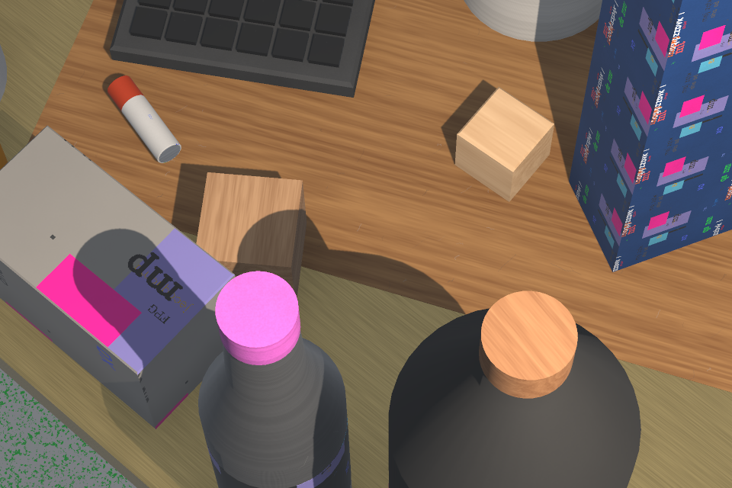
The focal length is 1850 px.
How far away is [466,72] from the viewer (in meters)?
0.976

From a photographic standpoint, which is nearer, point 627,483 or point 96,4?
point 627,483

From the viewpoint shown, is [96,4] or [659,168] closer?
[659,168]

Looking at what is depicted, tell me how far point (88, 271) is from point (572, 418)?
1.042 feet

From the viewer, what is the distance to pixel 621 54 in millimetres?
795

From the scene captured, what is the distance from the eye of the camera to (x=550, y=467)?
0.608 metres

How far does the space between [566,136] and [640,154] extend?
146 mm

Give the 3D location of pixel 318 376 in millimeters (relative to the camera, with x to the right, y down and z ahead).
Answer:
(-19, 52, 725)

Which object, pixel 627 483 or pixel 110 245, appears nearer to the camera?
pixel 627 483

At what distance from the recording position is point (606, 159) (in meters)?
0.869

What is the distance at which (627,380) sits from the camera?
0.649 metres

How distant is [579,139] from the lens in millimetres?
902

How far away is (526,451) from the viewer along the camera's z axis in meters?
0.602

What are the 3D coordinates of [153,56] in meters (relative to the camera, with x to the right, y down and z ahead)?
(-0.111, -0.098, 0.968)

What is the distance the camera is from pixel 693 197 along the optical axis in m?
0.878

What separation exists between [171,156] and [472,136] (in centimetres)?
15.6

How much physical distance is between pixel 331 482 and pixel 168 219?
212mm

